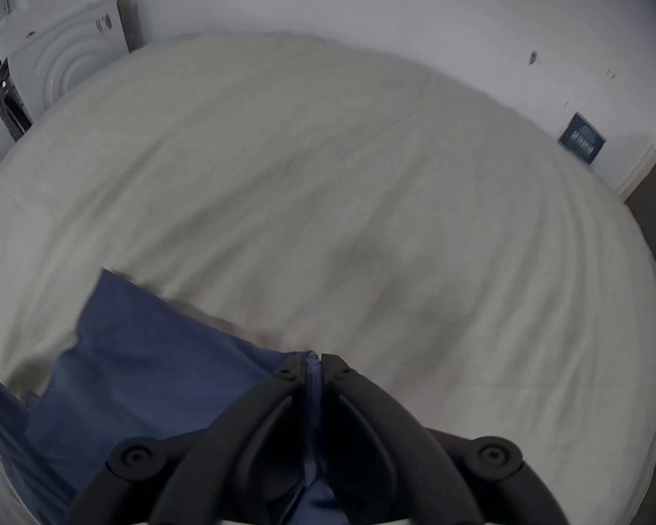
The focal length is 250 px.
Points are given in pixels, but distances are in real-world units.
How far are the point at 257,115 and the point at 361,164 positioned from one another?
5.66 inches

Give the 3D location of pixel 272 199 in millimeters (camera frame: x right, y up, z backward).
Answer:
(-45, 52, -192)

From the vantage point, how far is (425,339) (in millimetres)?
155

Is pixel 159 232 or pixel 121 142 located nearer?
pixel 159 232

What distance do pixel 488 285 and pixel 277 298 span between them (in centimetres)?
17.0

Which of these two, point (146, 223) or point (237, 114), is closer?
point (146, 223)

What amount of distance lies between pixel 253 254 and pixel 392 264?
0.102m

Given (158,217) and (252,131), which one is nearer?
(158,217)

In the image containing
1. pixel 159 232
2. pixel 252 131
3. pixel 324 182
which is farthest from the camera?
pixel 252 131

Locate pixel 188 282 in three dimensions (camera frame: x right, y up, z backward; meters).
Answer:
(-0.098, -0.015, -0.154)

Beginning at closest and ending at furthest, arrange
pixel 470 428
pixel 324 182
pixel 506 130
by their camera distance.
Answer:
pixel 470 428, pixel 324 182, pixel 506 130

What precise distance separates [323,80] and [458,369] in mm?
412

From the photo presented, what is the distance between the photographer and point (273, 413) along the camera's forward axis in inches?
2.67

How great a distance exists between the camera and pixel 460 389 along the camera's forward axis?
0.464ft

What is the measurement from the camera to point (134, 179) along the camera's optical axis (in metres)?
0.191

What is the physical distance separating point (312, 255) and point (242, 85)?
0.315 metres

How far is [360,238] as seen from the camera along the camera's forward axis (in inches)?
7.25

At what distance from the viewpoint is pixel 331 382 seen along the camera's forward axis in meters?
0.084

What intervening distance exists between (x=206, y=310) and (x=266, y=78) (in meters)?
0.364

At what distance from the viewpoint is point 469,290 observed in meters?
0.175

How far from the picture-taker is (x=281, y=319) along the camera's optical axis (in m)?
0.152

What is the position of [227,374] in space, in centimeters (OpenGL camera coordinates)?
(-5.8, -6.6, -12.5)

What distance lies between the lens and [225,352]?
13.1 cm
